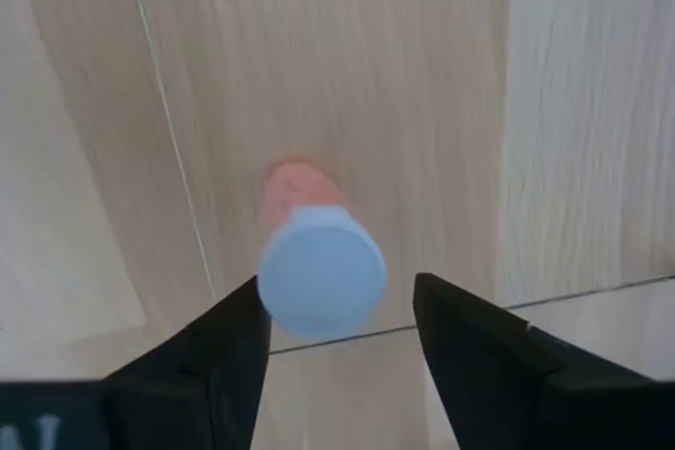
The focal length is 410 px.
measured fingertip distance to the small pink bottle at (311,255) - 3.1 cm.
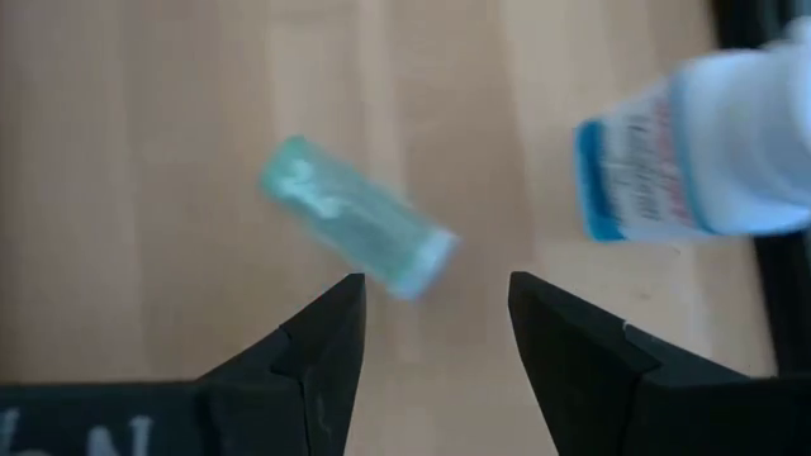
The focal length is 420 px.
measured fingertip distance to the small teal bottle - 5.0 cm.
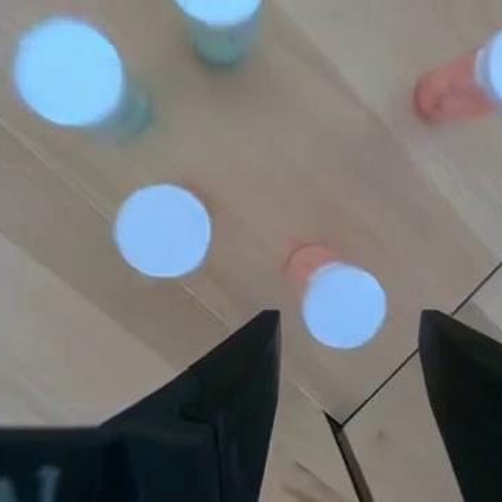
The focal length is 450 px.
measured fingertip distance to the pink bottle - 3.4 cm.
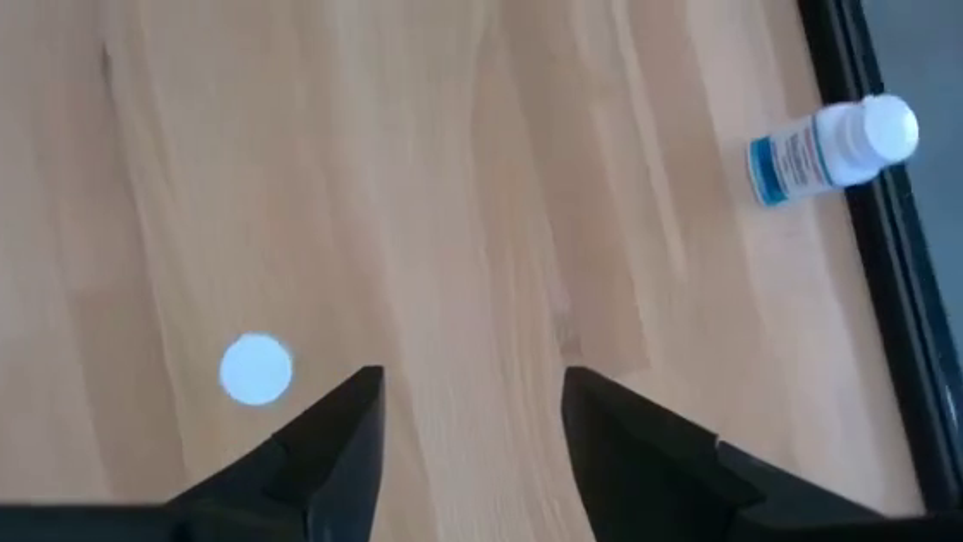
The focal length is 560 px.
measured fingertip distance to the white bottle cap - 12.3 cm.
